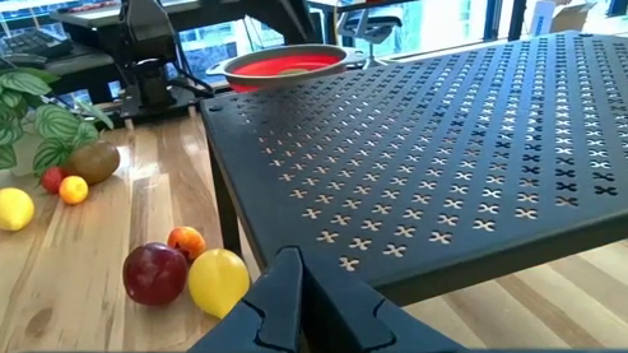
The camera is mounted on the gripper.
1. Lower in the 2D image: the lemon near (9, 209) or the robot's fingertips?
the robot's fingertips
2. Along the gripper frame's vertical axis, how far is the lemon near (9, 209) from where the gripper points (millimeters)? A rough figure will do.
down: 118 millimeters
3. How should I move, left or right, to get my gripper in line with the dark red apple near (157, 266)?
left
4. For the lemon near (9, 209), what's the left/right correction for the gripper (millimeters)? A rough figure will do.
left: 290 millimeters
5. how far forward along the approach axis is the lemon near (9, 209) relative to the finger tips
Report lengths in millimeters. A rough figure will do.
313 millimeters
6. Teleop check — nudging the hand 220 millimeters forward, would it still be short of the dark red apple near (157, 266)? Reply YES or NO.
NO
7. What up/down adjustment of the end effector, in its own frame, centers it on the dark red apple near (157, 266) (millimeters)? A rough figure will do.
down: 101 millimeters
